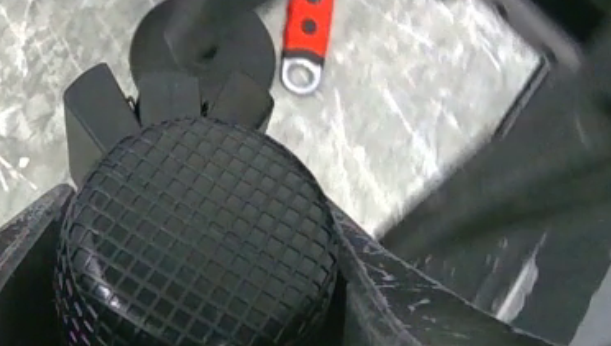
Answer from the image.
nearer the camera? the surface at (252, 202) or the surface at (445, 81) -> The closer one is the surface at (252, 202).
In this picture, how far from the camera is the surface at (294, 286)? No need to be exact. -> It's 11 cm away.
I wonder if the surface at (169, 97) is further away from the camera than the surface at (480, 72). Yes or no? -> no
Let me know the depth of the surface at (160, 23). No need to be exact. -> Its depth is about 52 cm.
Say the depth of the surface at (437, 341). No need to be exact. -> Maybe 8 cm.
